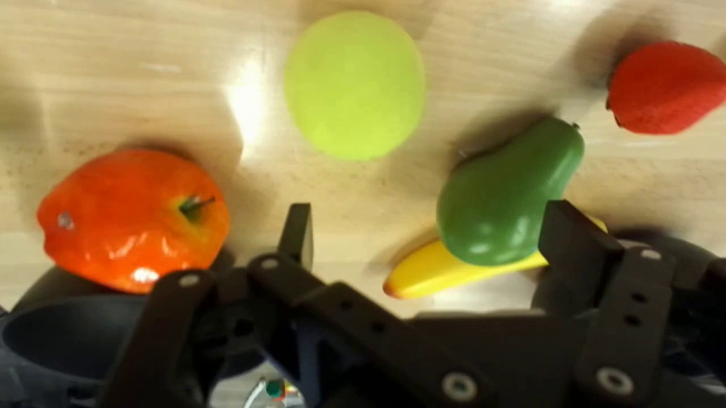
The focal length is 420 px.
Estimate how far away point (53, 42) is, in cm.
18.1
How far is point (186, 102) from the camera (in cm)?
20.6
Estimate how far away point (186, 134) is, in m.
0.221
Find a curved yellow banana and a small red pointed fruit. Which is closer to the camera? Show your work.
Curved yellow banana: pixel (454, 276), depth ≈ 29.1 cm
Small red pointed fruit: pixel (663, 90), depth ≈ 18.6 cm
Depths: 18.6 < 29.1
Closer to the camera: small red pointed fruit
